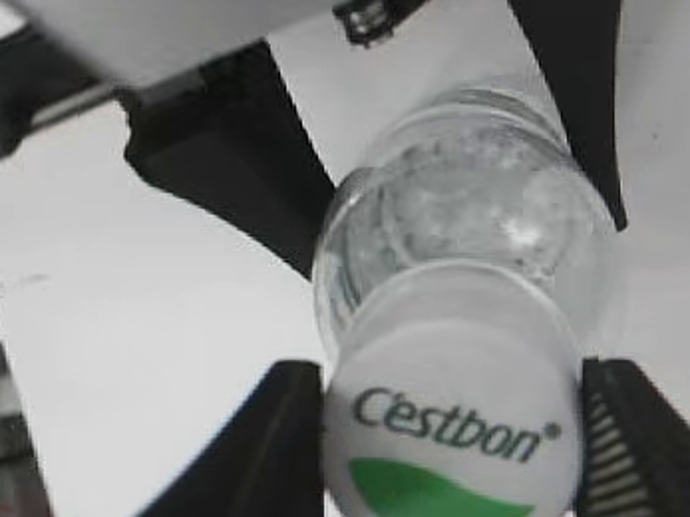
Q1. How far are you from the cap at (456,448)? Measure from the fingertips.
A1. 1.2 cm

